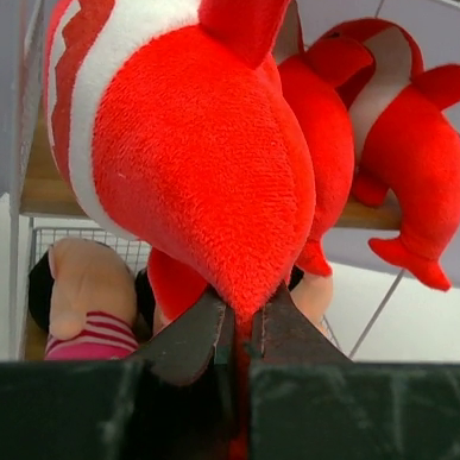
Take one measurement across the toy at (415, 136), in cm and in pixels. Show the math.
Physical size ≈ 20.4 cm
Edges: (395, 23), (444, 289)
Size in the image = √((444 - 395)² + (289 - 23)²) = 270 px
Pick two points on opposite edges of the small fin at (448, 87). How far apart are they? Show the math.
Physical size ≈ 2.8 cm
Edges: (439, 67), (456, 102)
Size in the image = √((456 - 439)² + (102 - 67)²) = 39 px
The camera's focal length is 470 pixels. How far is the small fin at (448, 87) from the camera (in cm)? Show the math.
Depth = focal length × physical size / size in the image = 470 × 2.8 / 39 = 33.7 cm
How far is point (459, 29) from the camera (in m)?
0.55
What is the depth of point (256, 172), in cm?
11.8
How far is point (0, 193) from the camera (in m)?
0.64
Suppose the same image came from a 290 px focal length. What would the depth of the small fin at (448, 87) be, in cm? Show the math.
Depth = focal length × physical size / size in the image = 290 × 2.8 / 39 = 20.8 cm
